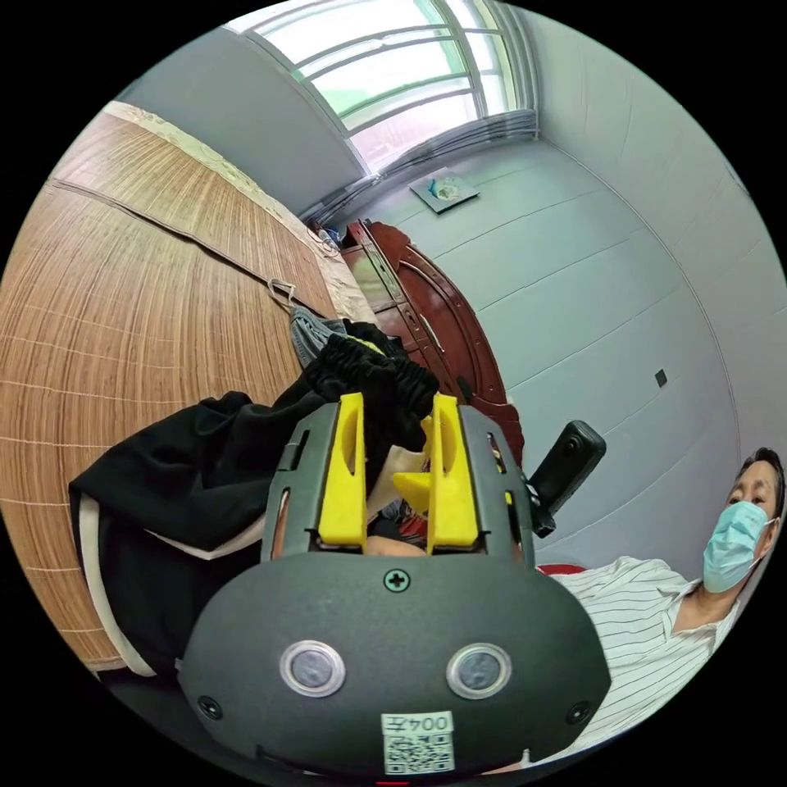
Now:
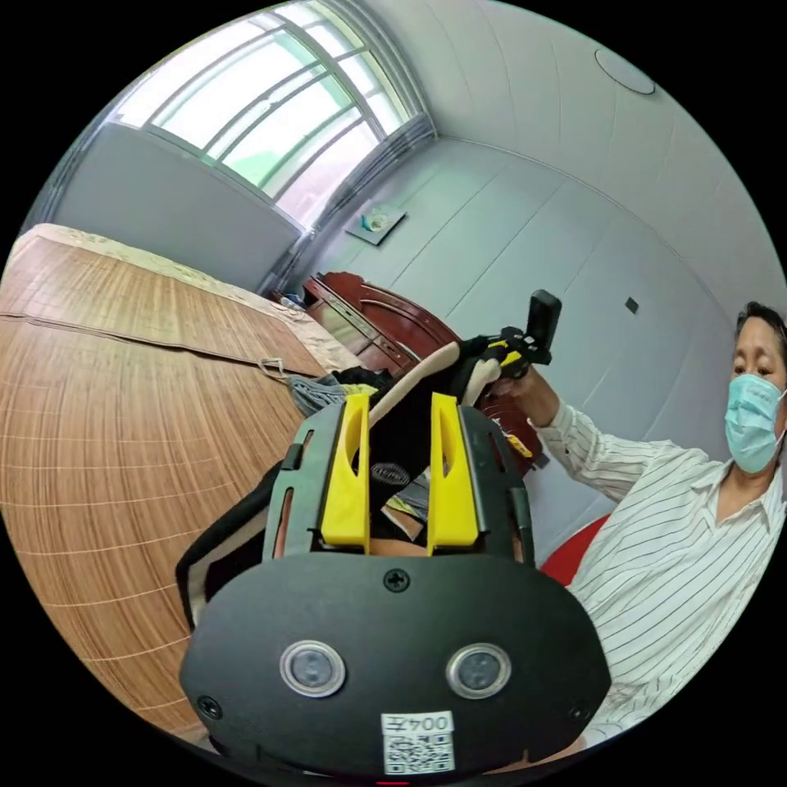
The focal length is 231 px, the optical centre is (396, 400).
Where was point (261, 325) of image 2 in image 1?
[288, 246]
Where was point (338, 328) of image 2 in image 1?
[368, 281]
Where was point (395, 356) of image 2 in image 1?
[414, 328]
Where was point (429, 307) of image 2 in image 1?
[466, 293]
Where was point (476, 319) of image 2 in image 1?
[507, 325]
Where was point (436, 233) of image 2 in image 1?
[501, 225]
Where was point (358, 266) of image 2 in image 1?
[410, 227]
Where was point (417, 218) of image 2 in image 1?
[487, 203]
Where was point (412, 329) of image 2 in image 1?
[441, 309]
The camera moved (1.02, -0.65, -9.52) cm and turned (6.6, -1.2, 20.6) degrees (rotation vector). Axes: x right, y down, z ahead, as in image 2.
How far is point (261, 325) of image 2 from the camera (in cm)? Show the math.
In image 1: (288, 246)
Lens distortion: too large to triangulate
Depth by eye ~ 110.3 cm
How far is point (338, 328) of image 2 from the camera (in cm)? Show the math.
In image 1: (368, 281)
Lens distortion: too large to triangulate
Depth by eye ~ 175.3 cm
